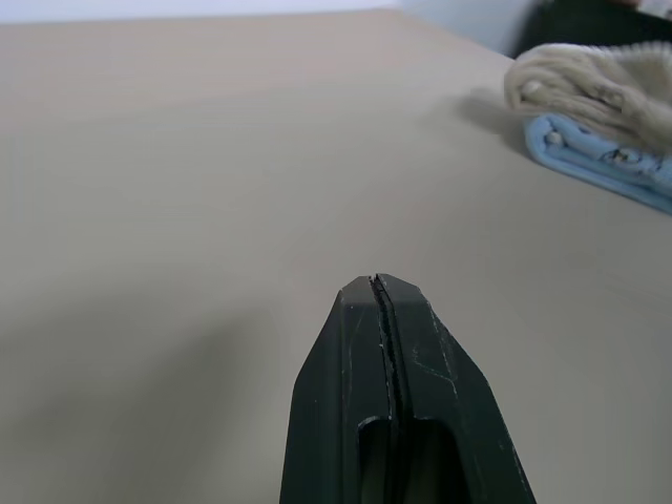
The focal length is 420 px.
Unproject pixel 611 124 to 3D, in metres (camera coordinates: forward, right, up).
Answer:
(0.345, 0.233, 0.110)

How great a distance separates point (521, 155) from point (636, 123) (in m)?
0.09

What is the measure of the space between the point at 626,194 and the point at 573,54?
0.13 m

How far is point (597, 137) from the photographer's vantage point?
0.35 meters

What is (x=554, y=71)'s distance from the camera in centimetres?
35.0

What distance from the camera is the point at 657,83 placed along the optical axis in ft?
1.07

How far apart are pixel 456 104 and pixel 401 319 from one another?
16.27 inches

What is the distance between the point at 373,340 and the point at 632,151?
0.38 meters

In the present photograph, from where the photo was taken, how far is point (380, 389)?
61mm

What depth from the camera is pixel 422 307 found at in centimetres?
7.6

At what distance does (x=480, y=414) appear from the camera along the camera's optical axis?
6.0 centimetres

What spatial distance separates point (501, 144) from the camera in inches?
15.21

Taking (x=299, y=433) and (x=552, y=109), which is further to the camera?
(x=552, y=109)

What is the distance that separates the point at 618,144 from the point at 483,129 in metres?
0.12

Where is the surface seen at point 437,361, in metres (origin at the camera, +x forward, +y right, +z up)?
(0.065, 0.016, -0.017)

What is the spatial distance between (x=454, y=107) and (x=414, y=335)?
16.04 inches

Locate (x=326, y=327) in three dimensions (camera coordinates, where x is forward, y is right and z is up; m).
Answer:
(0.075, -0.002, -0.013)

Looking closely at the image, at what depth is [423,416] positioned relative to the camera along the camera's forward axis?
5.7cm

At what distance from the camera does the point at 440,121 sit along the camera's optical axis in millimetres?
393
